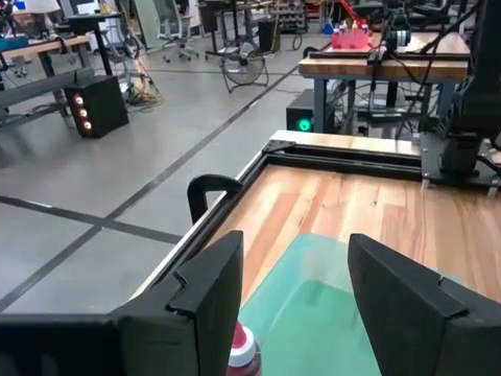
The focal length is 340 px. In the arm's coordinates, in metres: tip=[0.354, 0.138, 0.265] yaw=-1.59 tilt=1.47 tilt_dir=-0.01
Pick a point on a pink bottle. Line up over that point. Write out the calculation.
Pink bottle: at (244, 353)
Where the gripper would land: below the image
Error right in the image ≈ -0.045 m
Error up in the image ≈ 0.090 m
Image right, in the arm's axes = (cos(yaw), sin(yaw)) = (cos(-1.59), sin(-1.59)) = (-0.019, -1.000)
Image up, in the arm's axes = (-sin(yaw), cos(yaw)) = (1.000, -0.019)
Move = error right × image right + error up × image up = -0.045 × (-0.019, -1.000) + 0.090 × (1.000, -0.019) = (0.091, 0.043) m
Target = tip + move = (0.354, 0.138) + (0.091, 0.043) = (0.445, 0.181) m
Distance to move = √(0.091² + 0.043²) = 0.101 m
Already lined up (within 0.02 m)? 0.101 ≥ 0.02, so no
